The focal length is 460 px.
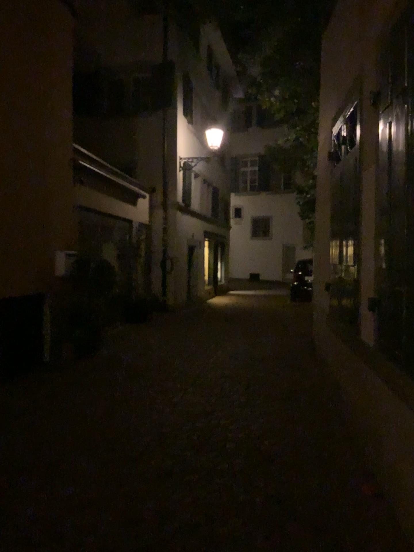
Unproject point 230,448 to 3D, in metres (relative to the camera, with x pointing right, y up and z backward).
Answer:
(0.20, -1.42, -3.68)

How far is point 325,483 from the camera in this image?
3115mm

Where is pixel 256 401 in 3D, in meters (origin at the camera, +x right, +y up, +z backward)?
(0.53, -1.37, -4.84)

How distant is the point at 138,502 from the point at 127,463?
1.73 feet

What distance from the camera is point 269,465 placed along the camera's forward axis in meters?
3.38

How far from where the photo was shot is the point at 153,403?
475cm

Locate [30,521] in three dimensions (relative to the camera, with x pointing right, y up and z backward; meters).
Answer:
(-1.01, -1.45, -2.66)

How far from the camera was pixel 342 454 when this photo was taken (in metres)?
3.53

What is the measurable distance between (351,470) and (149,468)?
4.75 ft

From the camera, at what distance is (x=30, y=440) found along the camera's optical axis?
3.74 m

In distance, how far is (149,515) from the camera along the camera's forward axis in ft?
9.08

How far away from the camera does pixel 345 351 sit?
4430 millimetres

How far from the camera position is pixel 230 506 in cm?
285

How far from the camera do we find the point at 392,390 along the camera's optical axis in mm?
3084
